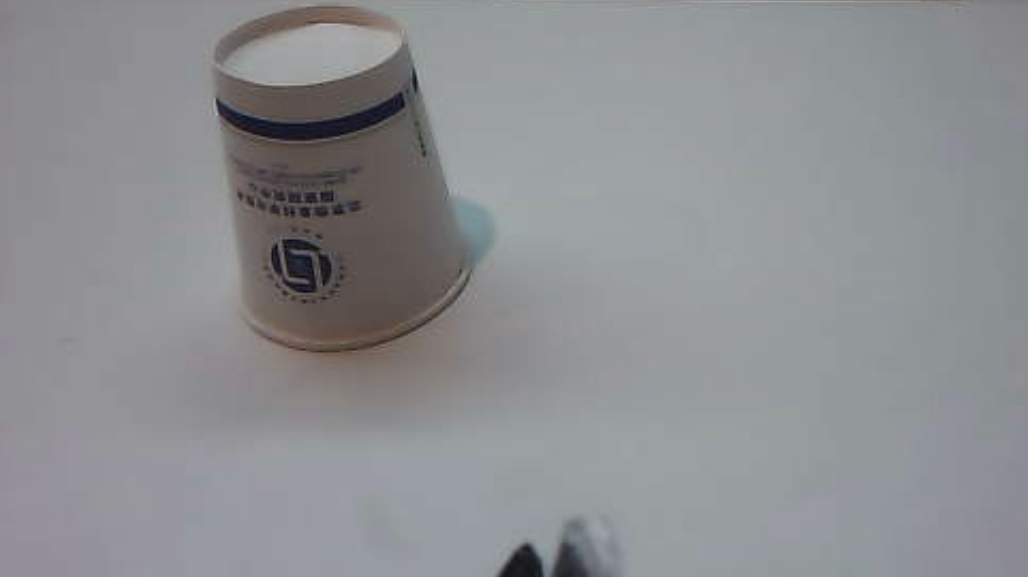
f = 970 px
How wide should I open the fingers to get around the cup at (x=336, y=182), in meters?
Maybe 0.062 m.
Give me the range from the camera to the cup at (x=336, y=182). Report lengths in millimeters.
The depth is 277 mm.
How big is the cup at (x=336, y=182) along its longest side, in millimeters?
I'd say 107 mm.
